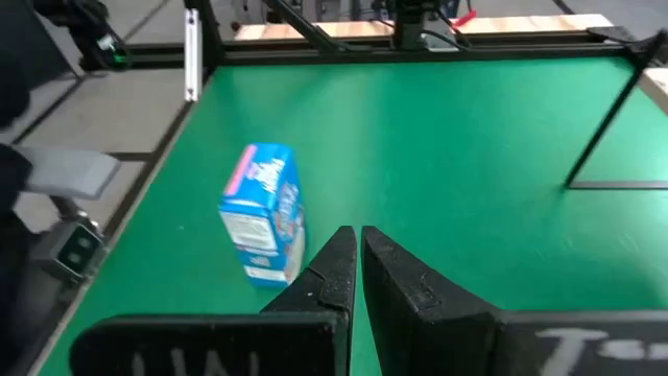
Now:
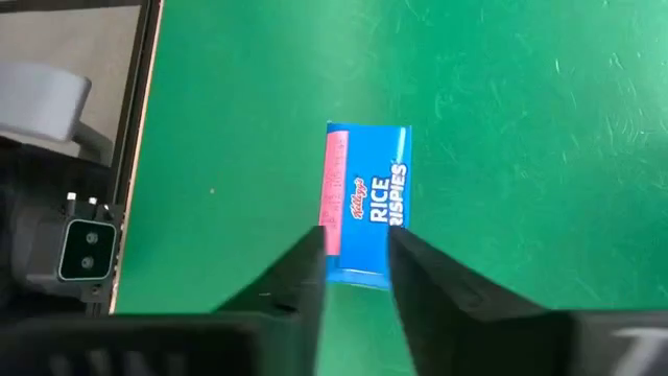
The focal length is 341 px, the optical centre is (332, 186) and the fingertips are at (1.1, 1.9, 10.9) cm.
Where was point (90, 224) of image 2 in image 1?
[87, 232]
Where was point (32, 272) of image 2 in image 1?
[36, 251]
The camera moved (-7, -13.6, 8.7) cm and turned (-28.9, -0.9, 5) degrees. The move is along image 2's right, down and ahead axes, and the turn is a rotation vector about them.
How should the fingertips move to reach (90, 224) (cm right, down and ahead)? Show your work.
In image 1: (87, 232)
Lens distortion: small
Without the rotation = (87, 232) rotated by (28.9, 0.9, -5) degrees = (81, 77)
Parallax in y = 77 - 224 = -147 px
Pixels from centre = 77 - 186 = -109 px
Depth = (focal length * move down - pixels from centre * move ahead) / parallax = (341 * (-13.6) - (-109) * 8.7) / (-147) = (-4637.6 - (-948.3)) / (-147) = -3689.3 / (-147) = 25.1 cm
Right of the camera: about -18.1 cm
Down from the camera: about 2.8 cm
Offset = (right, down, depth) - fingertips = (-18.1, 2.8, 25.1) - (1.1, 1.9, 10.9) = (-19.2, 0.9, 14.2) cm
Between the fingers? no
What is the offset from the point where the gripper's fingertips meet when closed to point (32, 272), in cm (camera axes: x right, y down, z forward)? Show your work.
In image 1: (36, 251)
Lens distortion: small
Without the rotation = (36, 251) rotated by (28.9, 0.9, -5) degrees = (40, 101)
Parallax in y = 101 - 272 = -171 px
Pixels from centre = 101 - 186 = -85 px
Depth = (focal length * move down - pixels from centre * move ahead) / parallax = (341 * (-13.6) - (-85) * 8.7) / (-171) = (-4637.6 - (-739.5)) / (-171) = -3898.1 / (-171) = 22.8 cm
Right of the camera: about -20.3 cm
Down from the camera: about 5.8 cm
Offset = (right, down, depth) - fingertips = (-20.3, 5.8, 22.8) - (1.1, 1.9, 10.9) = (-21.4, 3.9, 11.9) cm
Between the fingers? no
